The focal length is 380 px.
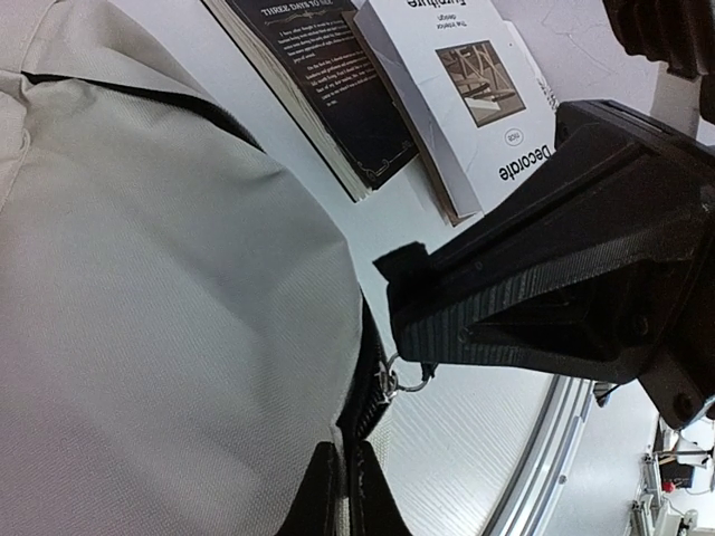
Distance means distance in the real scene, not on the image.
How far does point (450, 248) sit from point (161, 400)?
0.13m

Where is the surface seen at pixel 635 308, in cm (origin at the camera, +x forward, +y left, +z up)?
(8.2, -7.7, -1.3)

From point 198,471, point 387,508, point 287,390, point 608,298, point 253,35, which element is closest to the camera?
point 387,508

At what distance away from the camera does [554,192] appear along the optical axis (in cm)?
7.9

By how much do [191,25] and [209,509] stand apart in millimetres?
292

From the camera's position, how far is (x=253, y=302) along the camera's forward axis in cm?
16.2

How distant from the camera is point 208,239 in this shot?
0.16 m

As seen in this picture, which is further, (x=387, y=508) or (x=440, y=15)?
(x=440, y=15)

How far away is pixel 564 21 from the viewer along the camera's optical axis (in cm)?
43.1

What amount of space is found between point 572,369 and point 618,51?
0.58m

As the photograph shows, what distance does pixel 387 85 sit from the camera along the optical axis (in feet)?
0.98

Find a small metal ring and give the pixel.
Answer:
(408,377)

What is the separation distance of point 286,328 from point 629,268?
131 millimetres

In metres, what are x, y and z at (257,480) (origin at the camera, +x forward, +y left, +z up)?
(0.145, 0.040, -0.097)

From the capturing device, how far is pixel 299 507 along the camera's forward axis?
62mm

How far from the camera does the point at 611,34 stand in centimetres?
39.8

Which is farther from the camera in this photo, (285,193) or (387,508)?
(285,193)

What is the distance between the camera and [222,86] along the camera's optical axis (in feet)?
0.74
